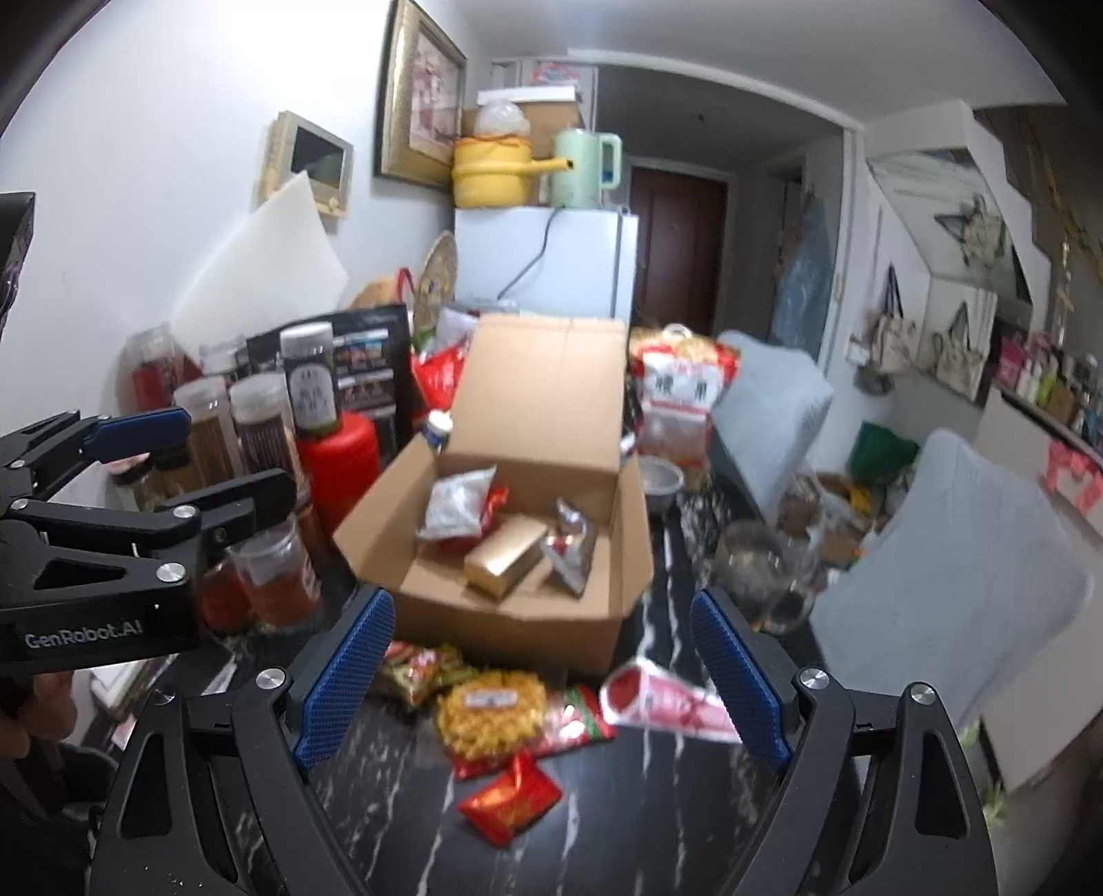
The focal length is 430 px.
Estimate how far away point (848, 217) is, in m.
1.309
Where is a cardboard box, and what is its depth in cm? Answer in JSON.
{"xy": [542, 390], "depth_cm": 57.3}
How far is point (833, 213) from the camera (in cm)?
145.6
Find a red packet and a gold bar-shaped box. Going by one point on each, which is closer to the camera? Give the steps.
Red packet: at (522, 795), depth: about 23.6 cm
Gold bar-shaped box: at (507, 555), depth: about 44.7 cm
Compare the depths: 23.6 < 44.7
Closer to the camera: red packet
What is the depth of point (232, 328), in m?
0.423
